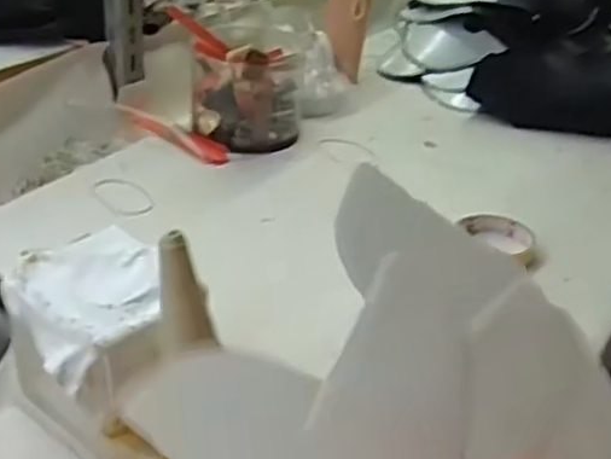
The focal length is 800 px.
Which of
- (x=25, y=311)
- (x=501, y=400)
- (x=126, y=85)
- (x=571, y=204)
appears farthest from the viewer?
(x=126, y=85)

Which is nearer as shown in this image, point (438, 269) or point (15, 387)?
point (438, 269)

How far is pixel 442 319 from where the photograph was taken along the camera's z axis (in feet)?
1.07

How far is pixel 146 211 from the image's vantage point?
882mm

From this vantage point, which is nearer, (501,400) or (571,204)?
(501,400)

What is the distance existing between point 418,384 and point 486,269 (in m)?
0.06

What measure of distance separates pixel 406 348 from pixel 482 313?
0.117ft

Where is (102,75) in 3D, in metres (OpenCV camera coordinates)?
(-0.260, -0.197, 1.017)

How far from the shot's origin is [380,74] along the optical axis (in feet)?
4.13

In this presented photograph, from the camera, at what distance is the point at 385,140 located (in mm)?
1107

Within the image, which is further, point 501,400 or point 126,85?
point 126,85

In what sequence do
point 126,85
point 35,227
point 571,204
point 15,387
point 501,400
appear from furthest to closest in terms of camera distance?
point 126,85 > point 571,204 > point 35,227 > point 15,387 > point 501,400

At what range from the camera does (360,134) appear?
1.11m

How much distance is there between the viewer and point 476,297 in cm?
33.1

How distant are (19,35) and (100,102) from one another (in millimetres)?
124

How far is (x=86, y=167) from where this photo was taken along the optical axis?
94.6cm

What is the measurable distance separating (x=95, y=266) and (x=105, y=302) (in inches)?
1.67

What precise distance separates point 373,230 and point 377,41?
3.555ft

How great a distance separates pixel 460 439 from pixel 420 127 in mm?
864

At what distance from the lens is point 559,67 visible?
1.11 m

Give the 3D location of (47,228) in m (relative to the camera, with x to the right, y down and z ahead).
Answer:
(-0.269, -0.001, 0.837)

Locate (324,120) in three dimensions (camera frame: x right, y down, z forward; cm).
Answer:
(2.6, -15.0, 109.6)

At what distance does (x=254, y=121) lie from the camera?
3.248 feet
